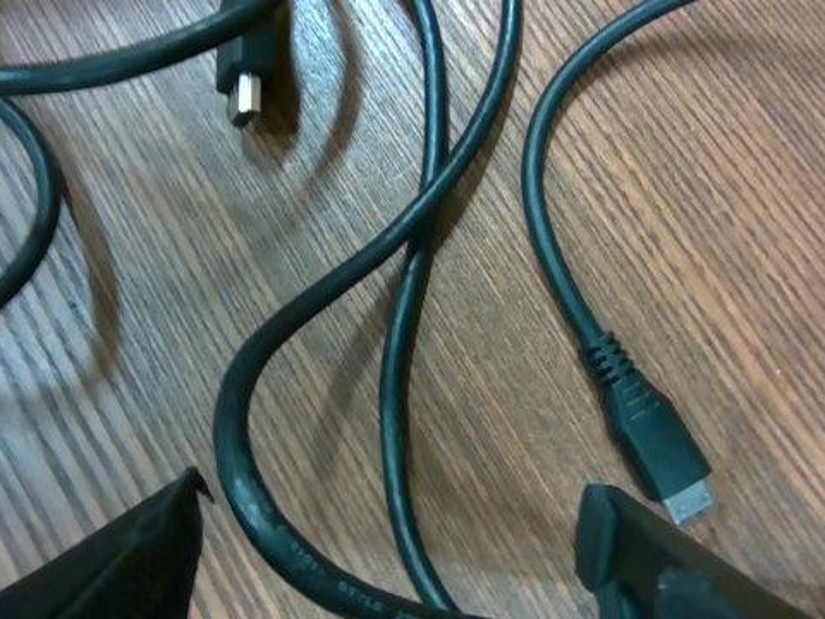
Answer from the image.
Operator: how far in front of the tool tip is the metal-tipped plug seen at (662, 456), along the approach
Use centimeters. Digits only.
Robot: 2.7
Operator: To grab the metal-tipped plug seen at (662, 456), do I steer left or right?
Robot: right
